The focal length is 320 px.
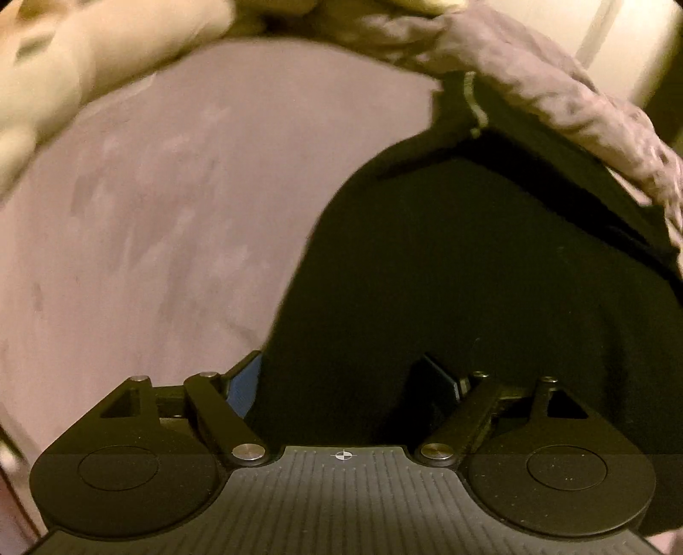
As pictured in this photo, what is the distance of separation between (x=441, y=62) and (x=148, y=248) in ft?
1.821

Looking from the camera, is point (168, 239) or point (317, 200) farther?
point (317, 200)

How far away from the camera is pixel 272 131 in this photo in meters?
0.261

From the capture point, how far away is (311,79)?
0.356 meters

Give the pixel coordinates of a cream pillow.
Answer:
(77, 73)

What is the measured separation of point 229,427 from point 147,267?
0.453ft

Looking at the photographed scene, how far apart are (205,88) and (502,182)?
34.2 centimetres

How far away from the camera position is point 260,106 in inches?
11.23

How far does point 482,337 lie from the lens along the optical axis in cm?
18.6

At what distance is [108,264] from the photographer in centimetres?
15.8

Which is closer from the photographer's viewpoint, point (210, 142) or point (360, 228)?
point (360, 228)

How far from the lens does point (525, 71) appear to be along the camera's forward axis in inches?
17.22

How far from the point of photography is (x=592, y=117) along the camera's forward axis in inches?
17.42

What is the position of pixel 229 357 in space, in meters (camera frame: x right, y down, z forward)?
(-0.058, 0.038, 0.153)

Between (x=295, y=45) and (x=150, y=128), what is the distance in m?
0.357

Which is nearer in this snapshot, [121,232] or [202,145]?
[121,232]

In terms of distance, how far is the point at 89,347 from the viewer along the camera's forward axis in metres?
0.131

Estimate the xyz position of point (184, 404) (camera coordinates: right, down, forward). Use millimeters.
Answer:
(-48, 36, 83)

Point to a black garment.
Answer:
(491, 265)
